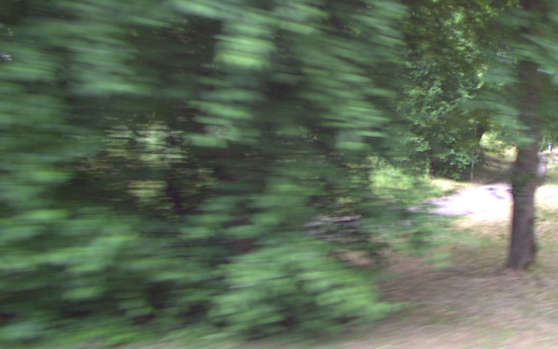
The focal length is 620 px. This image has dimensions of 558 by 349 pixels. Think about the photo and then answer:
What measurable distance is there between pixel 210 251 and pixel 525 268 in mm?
5397

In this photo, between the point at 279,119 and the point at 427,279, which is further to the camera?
the point at 427,279

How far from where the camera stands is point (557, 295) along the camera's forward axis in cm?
771

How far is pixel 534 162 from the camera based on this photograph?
8.80 metres

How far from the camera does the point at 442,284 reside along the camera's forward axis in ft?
27.4

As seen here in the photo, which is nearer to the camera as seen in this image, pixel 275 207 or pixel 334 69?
pixel 275 207

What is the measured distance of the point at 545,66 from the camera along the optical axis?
4.20 meters

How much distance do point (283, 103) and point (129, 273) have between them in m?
1.77

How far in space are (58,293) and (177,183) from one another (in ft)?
6.11

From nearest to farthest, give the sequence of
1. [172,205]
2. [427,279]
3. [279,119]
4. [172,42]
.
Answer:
[172,42], [279,119], [172,205], [427,279]

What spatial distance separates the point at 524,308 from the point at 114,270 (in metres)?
4.72

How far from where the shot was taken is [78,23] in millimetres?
3498

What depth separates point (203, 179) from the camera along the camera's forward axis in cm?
618

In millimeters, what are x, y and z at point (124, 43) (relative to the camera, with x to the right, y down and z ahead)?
(-945, -775, 4001)

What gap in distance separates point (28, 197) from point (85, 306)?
108cm

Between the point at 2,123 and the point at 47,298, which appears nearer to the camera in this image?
the point at 2,123

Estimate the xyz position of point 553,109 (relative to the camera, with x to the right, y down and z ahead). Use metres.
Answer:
(2.21, -0.50, 4.80)

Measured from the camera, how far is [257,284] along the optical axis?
4298 millimetres

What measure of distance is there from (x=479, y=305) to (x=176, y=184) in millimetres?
3795

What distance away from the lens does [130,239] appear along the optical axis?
4.56m

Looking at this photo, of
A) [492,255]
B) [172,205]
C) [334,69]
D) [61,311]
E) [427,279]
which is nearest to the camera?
[334,69]

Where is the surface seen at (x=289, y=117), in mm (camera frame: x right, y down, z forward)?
(83, -390, 4472)

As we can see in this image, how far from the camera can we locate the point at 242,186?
192 inches
